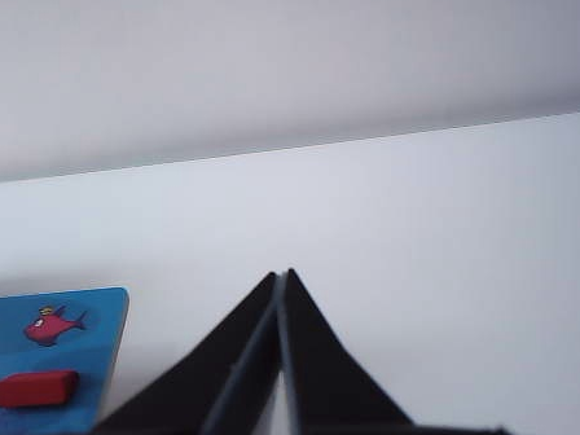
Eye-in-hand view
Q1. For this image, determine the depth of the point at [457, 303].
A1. ~13.6 inches

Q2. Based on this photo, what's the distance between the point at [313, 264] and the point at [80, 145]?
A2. ~13.1 inches

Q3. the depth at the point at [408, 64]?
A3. ~21.5 inches

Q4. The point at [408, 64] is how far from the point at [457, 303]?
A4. ~11.1 inches

